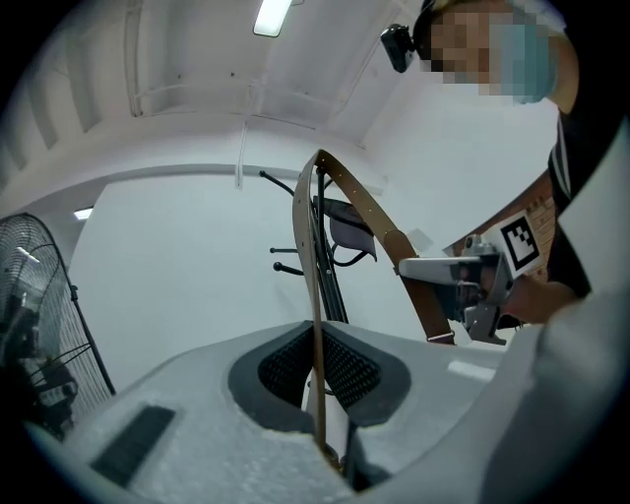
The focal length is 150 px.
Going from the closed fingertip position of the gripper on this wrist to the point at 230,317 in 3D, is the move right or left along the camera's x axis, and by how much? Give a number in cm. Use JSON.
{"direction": "left", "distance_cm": 32.8}

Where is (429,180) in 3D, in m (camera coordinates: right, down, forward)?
(1.055, -0.638, 1.093)

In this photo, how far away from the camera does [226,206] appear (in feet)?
2.335

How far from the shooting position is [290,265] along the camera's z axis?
68.5 cm

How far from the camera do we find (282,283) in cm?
62.9

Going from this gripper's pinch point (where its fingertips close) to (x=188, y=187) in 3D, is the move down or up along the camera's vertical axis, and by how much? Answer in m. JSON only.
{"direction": "up", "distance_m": 0.417}

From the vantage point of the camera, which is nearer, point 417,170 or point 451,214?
point 451,214

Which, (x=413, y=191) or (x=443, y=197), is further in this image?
(x=413, y=191)

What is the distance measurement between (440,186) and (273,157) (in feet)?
4.652

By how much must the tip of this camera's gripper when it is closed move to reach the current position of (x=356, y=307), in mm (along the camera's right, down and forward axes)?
(200, 234, 583)

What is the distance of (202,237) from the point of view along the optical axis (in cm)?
59.0

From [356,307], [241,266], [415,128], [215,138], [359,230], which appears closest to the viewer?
[359,230]

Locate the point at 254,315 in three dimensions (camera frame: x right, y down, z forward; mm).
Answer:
(-236, 257, 529)

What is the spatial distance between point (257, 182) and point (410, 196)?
1351 millimetres

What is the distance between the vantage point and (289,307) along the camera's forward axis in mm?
590

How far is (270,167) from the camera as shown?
893 millimetres

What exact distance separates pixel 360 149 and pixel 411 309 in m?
1.963

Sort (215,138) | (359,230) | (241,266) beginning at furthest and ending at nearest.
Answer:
(215,138), (241,266), (359,230)

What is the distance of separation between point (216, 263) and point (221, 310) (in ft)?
0.662

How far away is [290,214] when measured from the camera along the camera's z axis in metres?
0.835

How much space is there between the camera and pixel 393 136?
138.1 centimetres

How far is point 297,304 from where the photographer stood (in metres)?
0.607

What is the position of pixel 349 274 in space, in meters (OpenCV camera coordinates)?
(0.187, 0.130, 0.773)

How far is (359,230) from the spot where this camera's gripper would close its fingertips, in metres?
0.276

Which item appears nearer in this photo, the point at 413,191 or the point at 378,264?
the point at 378,264

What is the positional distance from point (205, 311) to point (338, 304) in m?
0.498

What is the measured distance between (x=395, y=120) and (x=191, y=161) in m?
2.134
